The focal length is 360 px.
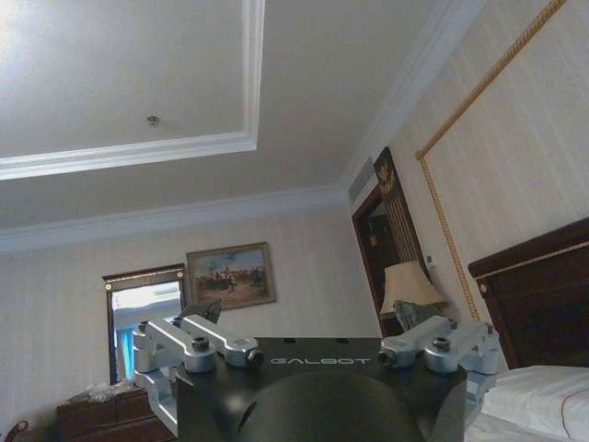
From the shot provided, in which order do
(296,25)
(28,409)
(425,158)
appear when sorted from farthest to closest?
(28,409), (425,158), (296,25)

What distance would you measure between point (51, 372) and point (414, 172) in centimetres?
343.6

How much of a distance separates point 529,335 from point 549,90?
1078 mm

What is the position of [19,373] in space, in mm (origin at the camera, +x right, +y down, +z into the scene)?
(-2324, 1292, 3079)

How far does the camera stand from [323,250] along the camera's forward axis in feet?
12.363

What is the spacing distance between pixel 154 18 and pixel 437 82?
1.606 meters

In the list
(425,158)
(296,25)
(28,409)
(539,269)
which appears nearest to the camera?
(539,269)

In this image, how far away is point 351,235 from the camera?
3.859m

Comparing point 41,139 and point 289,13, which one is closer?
point 289,13

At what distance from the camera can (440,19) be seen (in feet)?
6.483

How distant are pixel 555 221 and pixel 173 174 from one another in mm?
2661

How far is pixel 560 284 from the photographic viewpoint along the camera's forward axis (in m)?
1.445

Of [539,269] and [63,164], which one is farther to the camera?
[63,164]

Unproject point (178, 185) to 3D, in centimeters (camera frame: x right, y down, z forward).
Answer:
(-101.0, -34.7, 326.6)

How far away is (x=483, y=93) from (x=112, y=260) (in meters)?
3.337

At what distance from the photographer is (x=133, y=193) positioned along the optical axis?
324.6 cm

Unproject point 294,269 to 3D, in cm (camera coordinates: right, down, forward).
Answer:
(4.6, 46.3, 366.5)

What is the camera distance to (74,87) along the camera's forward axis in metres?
2.087

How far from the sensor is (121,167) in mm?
2791

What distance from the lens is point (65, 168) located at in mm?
2662

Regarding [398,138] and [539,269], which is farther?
[398,138]

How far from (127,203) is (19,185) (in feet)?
2.818

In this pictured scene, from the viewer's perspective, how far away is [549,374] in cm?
137.3
